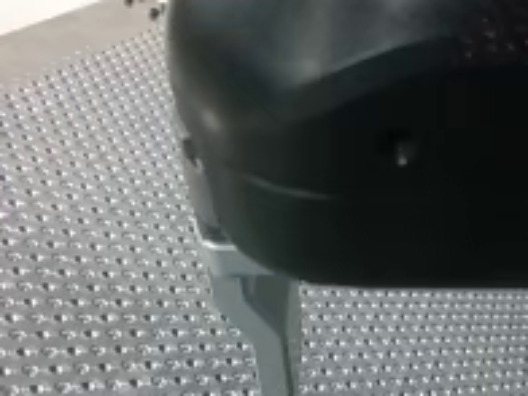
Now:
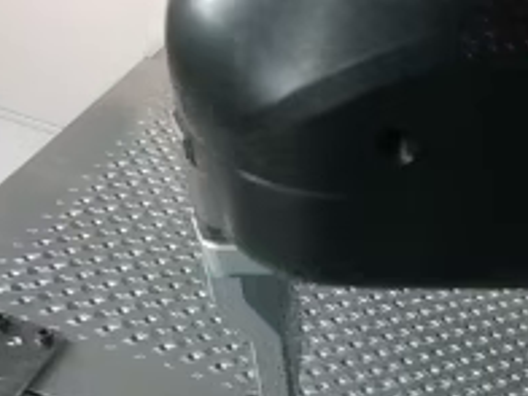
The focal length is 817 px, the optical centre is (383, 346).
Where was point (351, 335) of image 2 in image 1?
out of view
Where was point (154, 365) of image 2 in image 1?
out of view
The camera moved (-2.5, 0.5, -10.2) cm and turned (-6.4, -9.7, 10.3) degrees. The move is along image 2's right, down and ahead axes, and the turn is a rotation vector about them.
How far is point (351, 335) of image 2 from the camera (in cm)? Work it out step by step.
Same point in image 1: out of view, so can't triangulate
Estimated depth ~ 60.3 cm
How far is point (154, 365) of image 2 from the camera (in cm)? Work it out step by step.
Same point in image 1: out of view, so can't triangulate
Estimated depth ~ 54.1 cm
